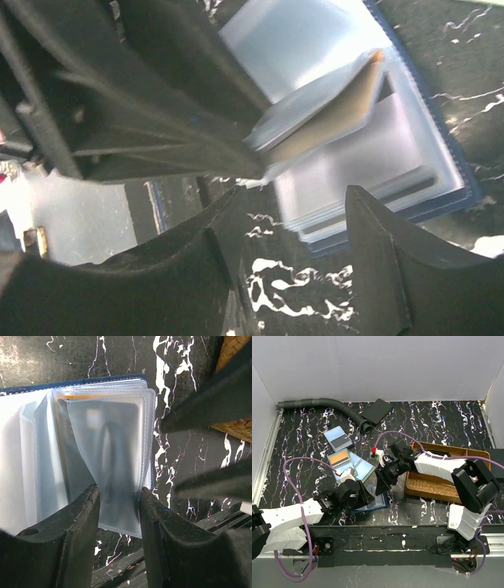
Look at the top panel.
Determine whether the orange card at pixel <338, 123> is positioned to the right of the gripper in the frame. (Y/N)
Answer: Y
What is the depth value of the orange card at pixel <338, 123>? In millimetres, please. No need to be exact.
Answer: 144 mm
